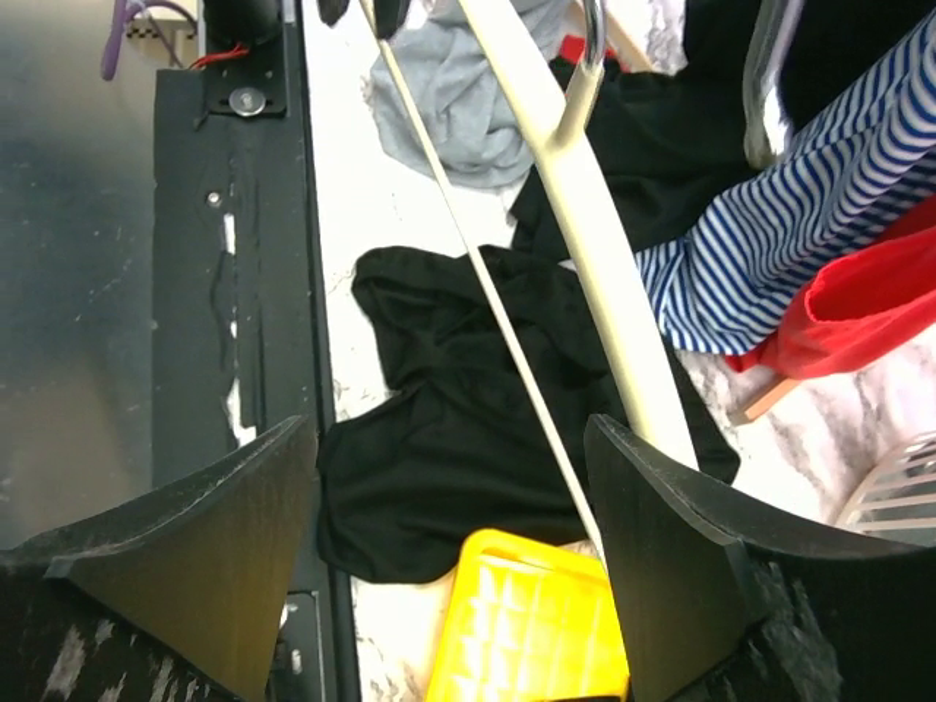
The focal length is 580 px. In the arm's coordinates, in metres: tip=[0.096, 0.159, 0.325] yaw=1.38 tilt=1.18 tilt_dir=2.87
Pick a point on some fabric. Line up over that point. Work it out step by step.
Fabric: pixel (449, 461)
Where the gripper would land: (396, 496)
Gap right in the picture ≈ 0.040 m
Gap up in the picture ≈ 0.026 m
Picture right, in the arm's axes = (cos(yaw), sin(yaw)) = (cos(1.38), sin(1.38)) = (0.190, 0.982)
Picture up, in the arm's axes = (-sin(yaw), cos(yaw)) = (-0.982, 0.190)
Move = gap right × picture right + gap up × picture up = 0.040 × (0.190, 0.982) + 0.026 × (-0.982, 0.190) = (-0.018, 0.044) m
New position = tip + move = (0.096, 0.159) + (-0.018, 0.044) = (0.078, 0.203) m
Length of the move = √((-0.018)² + 0.044²) = 0.048 m
Lined up to begin with (within 0.02 m)? 0.048 ≥ 0.02, so no
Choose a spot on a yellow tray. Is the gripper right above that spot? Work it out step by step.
Yellow tray: pixel (531, 632)
Where the gripper would land: (396, 496)
Gap right in the picture ≈ 0.107 m
Gap up in the picture ≈ -0.100 m
Picture right, in the arm's axes = (cos(yaw), sin(yaw)) = (cos(1.38), sin(1.38)) = (0.190, 0.982)
Picture up, in the arm's axes = (-sin(yaw), cos(yaw)) = (-0.982, 0.190)
Move = gap right × picture right + gap up × picture up = 0.107 × (0.190, 0.982) + (-0.100) × (-0.982, 0.190) = (0.119, 0.086) m
New position = tip + move = (0.096, 0.159) + (0.119, 0.086) = (0.215, 0.245) m
Length of the move = √(0.119² + 0.086²) = 0.147 m
Lined up (within 0.02 m)? 0.147 ≥ 0.02, so no
